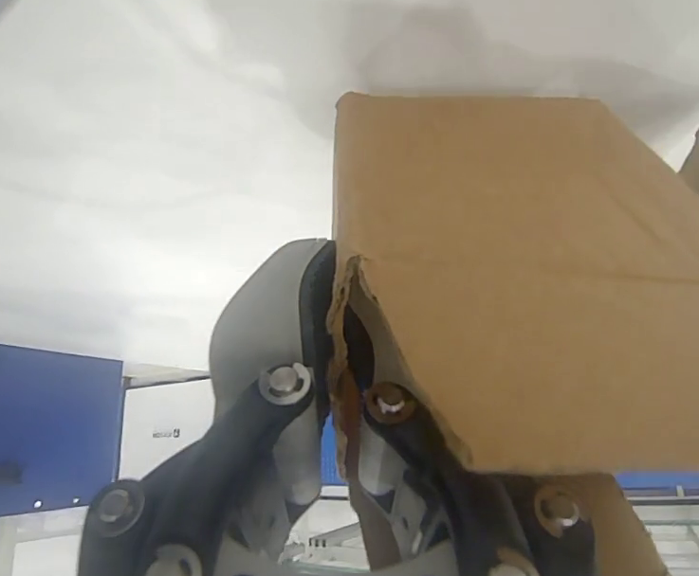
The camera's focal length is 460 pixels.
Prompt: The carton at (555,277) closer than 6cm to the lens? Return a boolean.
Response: false

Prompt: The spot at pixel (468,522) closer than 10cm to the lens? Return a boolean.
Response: true

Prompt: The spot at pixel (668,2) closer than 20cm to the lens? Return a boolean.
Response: true

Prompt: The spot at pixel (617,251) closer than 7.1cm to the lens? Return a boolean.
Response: false

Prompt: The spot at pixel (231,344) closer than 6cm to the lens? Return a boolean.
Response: false

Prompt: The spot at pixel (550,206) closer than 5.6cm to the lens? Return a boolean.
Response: false

